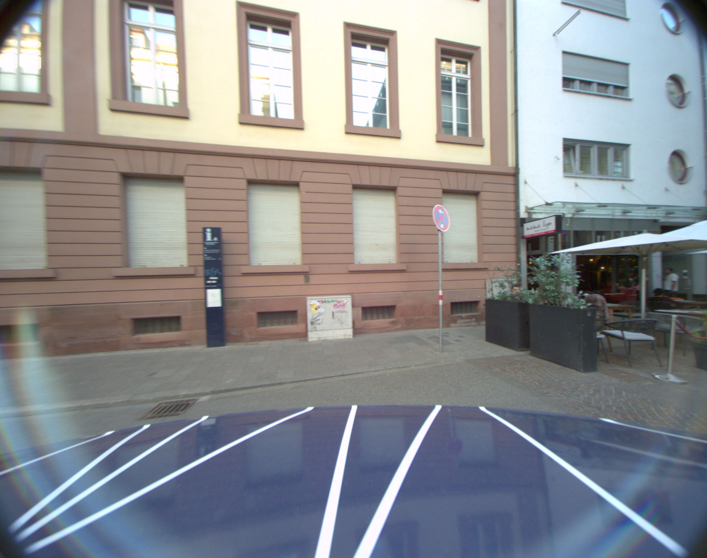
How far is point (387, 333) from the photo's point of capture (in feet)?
22.5

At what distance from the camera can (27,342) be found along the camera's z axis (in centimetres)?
541

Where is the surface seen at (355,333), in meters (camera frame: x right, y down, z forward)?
(0.00, 1.38, 6.67)

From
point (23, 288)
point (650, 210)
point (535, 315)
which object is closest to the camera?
point (535, 315)

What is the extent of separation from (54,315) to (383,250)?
25.0 feet

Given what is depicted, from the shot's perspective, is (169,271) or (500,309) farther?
(169,271)

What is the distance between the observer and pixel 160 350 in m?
5.73

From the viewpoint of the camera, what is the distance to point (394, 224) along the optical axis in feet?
23.5

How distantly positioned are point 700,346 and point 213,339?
9002mm

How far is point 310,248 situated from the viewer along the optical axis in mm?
6429

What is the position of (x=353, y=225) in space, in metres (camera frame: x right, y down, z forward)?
(-0.04, -1.57, 6.89)

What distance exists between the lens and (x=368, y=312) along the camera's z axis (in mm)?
6970

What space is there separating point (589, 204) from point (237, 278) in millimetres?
11270

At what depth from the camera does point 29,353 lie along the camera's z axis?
525cm

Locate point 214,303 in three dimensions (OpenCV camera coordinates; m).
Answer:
(-3.25, 0.50, 5.75)

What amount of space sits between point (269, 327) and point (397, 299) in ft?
11.5

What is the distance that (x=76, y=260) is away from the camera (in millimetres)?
5423

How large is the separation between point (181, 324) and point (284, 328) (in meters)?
2.33

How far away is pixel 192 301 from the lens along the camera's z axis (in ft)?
19.4

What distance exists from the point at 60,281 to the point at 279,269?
4549 millimetres

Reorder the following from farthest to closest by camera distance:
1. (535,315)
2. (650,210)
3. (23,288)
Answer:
(650,210)
(23,288)
(535,315)

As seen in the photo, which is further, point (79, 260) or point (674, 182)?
point (674, 182)

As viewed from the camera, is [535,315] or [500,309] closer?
[535,315]
